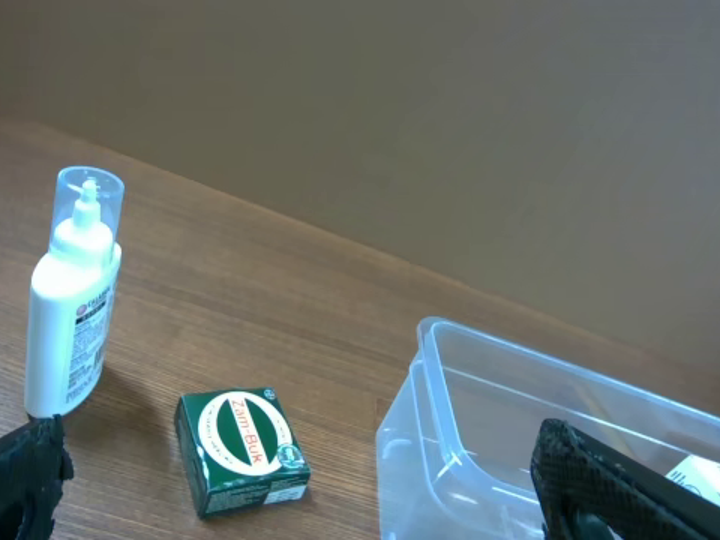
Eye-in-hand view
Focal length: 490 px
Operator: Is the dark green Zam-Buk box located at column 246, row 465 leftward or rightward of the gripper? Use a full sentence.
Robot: In this image, the dark green Zam-Buk box located at column 246, row 465 sits on the gripper's left.
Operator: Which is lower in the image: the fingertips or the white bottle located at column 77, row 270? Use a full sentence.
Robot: The fingertips are lower in the image.
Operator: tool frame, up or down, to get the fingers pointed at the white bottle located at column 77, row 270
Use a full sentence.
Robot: In gripper coordinates, pointing straight at the white bottle located at column 77, row 270 requires the gripper to move down.
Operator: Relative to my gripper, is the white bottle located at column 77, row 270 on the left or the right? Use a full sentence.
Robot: To grasp the white bottle located at column 77, row 270, the jaws have to slide left.
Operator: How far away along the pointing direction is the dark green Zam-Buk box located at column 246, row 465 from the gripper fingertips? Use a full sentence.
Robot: Along the tool axis, the dark green Zam-Buk box located at column 246, row 465 sits beyond the tool tip by 11.6 cm.
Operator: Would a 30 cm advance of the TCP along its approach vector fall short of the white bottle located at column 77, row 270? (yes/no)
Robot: No.
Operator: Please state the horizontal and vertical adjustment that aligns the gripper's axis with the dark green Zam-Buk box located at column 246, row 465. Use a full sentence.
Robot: The alignment correction needed for the dark green Zam-Buk box located at column 246, row 465 in the end effector's frame is 2.9 cm left and 13.5 cm down.
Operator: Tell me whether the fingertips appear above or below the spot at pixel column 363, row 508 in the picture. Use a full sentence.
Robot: The fingertips appear above the spot at pixel column 363, row 508 in the picture.
